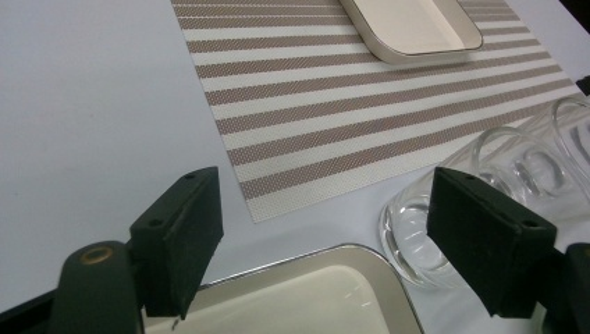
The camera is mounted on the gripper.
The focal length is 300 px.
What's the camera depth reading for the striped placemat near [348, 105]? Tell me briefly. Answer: That's 0.236 metres.
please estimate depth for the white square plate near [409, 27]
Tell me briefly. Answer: Its depth is about 0.314 metres.
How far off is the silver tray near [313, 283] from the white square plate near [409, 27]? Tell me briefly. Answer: Around 0.281 metres, point to point.
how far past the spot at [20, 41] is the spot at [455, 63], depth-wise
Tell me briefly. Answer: I'd say 0.140 metres.
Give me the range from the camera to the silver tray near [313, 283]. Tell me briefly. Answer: 0.162 metres, roughly.
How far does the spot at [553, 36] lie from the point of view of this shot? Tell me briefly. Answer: 0.430 metres, roughly.
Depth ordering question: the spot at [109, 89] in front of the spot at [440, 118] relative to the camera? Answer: Yes.
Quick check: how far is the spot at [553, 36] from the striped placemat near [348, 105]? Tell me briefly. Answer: Roughly 0.406 metres in a straight line.
